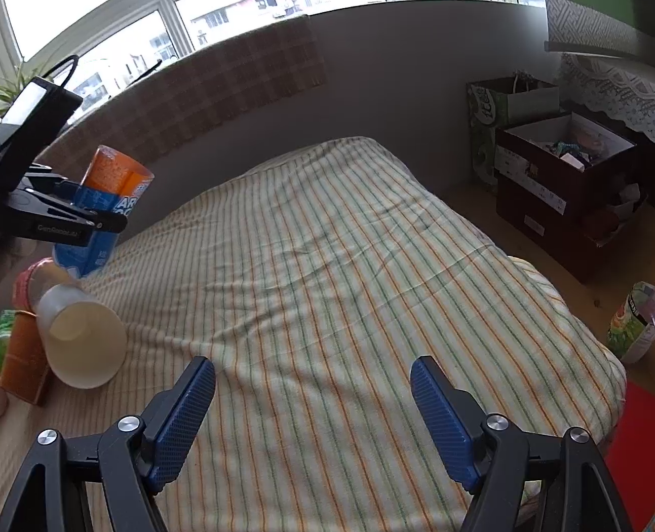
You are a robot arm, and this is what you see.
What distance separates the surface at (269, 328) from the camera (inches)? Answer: around 7.6 inches
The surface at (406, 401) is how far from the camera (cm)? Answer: around 13.7 centimeters
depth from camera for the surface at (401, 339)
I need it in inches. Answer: around 6.4 inches
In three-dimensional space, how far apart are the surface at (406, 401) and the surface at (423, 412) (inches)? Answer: around 1.7 inches
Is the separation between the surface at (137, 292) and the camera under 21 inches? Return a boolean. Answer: true
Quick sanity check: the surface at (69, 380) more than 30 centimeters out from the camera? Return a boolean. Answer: false
